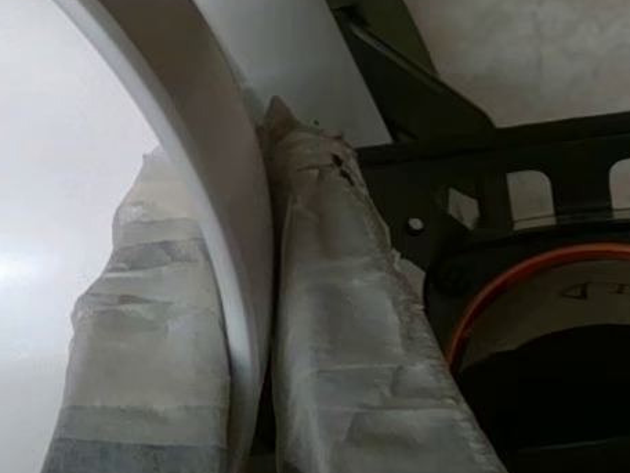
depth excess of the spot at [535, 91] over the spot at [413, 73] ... 204 mm
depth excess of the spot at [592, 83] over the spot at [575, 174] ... 411 mm
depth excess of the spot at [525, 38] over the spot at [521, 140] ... 400 mm
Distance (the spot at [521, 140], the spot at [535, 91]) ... 439 mm
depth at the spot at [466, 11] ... 686 mm
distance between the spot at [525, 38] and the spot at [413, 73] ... 218 mm
